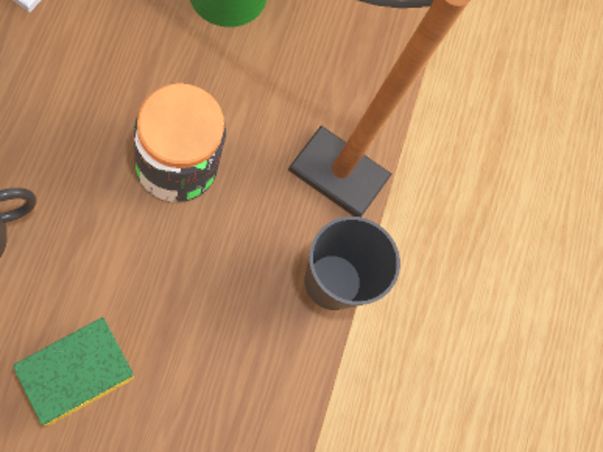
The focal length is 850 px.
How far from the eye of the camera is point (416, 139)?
5.574 ft

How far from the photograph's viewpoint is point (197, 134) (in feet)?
2.40

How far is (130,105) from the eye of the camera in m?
0.84

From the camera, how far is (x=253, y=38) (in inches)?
34.88

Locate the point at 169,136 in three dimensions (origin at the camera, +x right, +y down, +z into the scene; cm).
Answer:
(-11.4, -7.7, 72.7)

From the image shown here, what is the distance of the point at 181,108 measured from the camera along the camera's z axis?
28.98 inches

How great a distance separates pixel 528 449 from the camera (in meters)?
1.57

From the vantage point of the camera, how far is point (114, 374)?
73.2 cm

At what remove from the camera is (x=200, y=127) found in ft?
2.41

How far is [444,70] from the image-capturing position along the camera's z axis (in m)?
1.75
